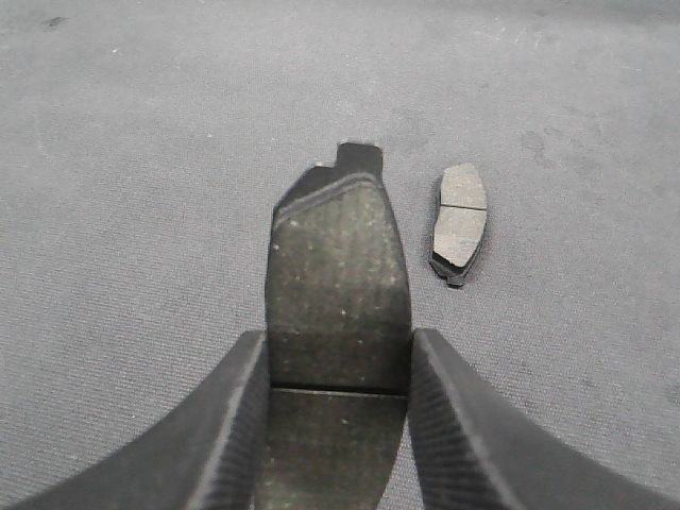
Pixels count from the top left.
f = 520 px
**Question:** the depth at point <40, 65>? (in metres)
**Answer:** 0.533 m.

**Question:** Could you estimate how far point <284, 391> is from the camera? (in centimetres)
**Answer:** I'd estimate 12.9 cm.

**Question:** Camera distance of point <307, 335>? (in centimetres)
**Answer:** Roughly 12.5 cm from the viewpoint.

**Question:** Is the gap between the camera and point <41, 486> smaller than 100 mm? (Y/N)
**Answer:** N

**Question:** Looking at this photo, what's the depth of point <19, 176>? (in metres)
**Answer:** It's 0.433 m away.

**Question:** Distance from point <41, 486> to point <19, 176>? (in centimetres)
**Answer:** Straight line: 25.7 cm.

